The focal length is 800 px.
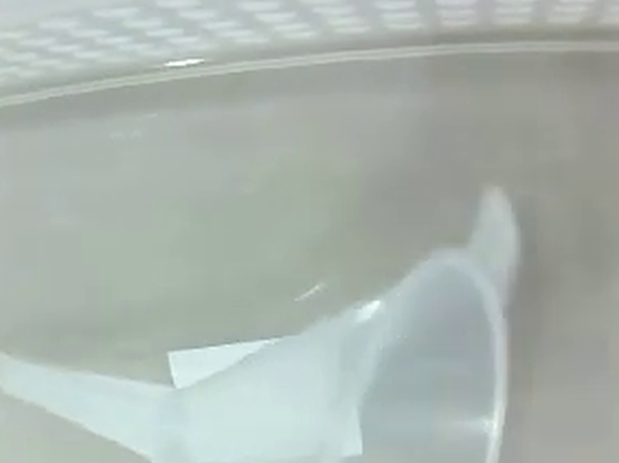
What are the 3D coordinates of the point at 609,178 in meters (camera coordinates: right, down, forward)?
(0.073, -0.014, 0.187)

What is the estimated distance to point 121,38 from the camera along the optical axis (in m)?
0.165

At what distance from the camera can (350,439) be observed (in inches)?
8.13

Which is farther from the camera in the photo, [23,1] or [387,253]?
[387,253]

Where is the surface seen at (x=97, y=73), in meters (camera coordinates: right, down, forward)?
(-0.055, -0.043, 0.203)

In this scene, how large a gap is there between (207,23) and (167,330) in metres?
0.091

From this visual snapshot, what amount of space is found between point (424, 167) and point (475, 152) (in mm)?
13

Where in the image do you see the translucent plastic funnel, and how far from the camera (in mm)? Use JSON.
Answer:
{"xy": [409, 391], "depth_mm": 205}

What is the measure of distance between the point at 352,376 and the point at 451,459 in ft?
0.116

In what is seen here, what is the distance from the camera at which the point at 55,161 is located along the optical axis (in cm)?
21.6

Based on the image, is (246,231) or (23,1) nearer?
(23,1)

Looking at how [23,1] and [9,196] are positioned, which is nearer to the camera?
[23,1]

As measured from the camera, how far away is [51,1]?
5.31 inches

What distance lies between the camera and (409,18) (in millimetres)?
167

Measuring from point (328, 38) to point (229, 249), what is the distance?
6.1cm

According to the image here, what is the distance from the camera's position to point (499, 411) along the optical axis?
20.1cm

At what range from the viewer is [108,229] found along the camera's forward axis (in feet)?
0.707

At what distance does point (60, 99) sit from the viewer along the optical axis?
0.698 feet
